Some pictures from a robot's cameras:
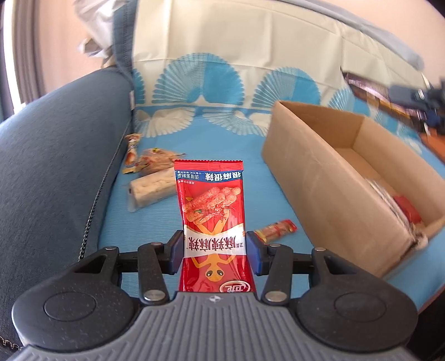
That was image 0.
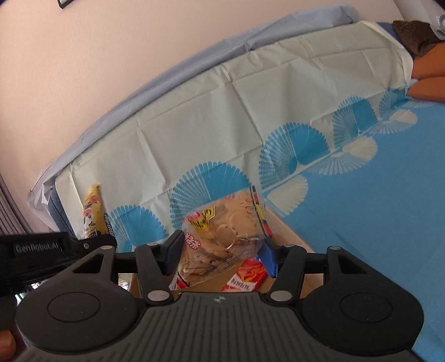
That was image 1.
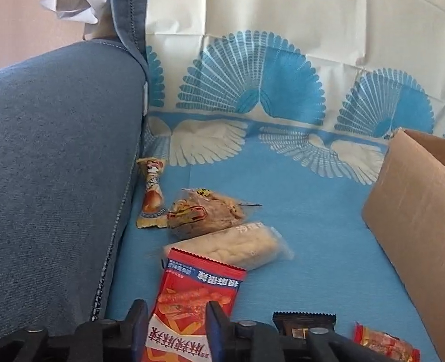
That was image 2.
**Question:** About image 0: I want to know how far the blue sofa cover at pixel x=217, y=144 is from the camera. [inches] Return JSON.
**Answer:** {"value_in": 18.1}

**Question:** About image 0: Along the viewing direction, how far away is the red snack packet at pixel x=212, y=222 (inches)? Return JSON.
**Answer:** {"value_in": 6.1}

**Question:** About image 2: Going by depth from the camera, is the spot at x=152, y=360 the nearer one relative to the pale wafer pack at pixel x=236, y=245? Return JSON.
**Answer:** {"value": true}

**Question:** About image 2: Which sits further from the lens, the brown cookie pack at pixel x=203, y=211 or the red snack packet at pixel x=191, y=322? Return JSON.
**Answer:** {"value": "brown cookie pack"}

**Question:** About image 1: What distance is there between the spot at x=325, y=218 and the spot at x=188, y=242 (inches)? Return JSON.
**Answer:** {"value_in": 14.7}

